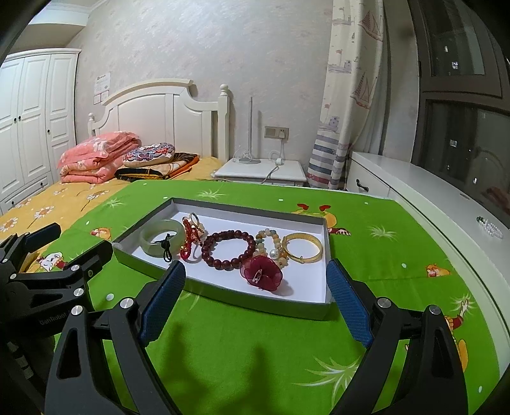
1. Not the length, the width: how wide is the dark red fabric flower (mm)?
49 mm
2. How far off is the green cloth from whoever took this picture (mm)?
267 mm
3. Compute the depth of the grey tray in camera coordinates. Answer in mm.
196 mm
